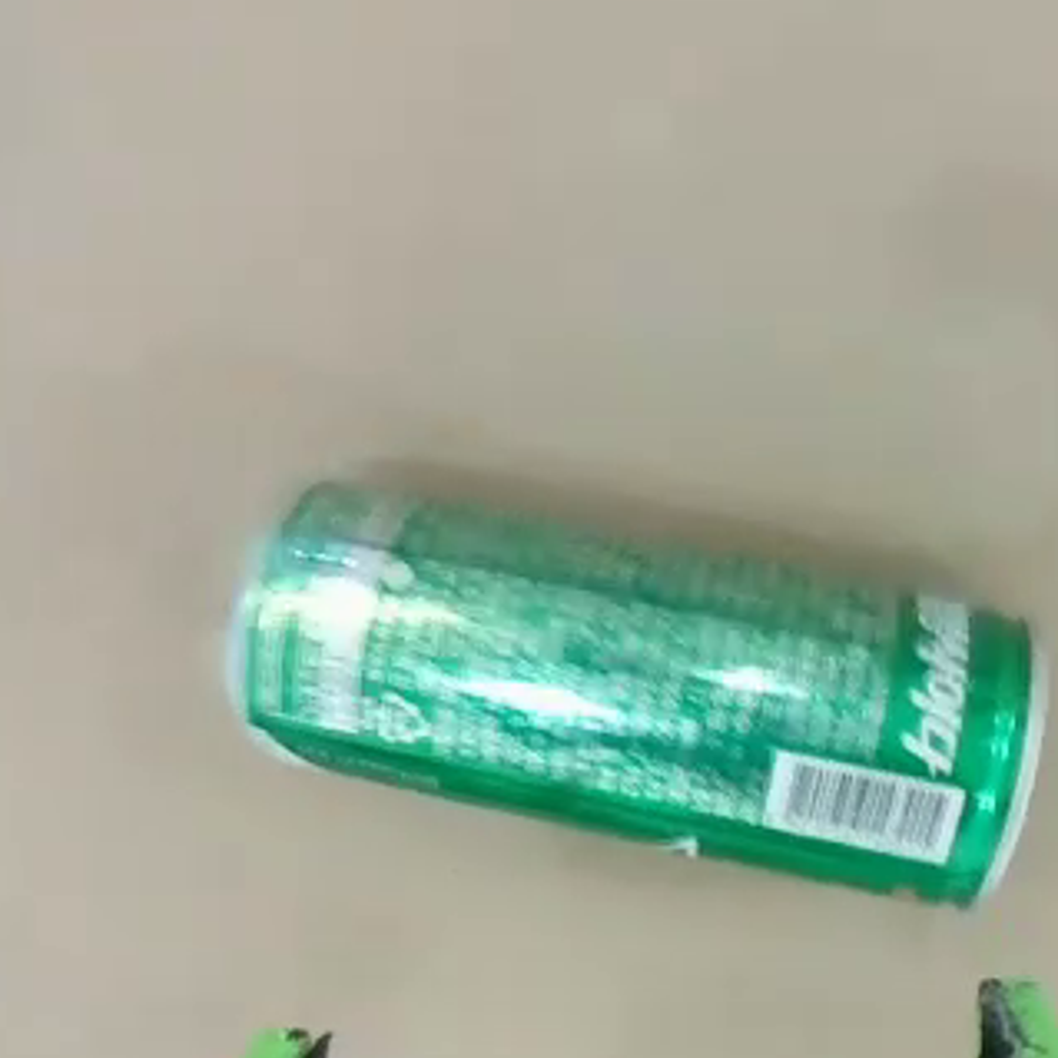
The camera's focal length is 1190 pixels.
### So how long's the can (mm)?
~131mm

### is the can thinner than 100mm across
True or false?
true

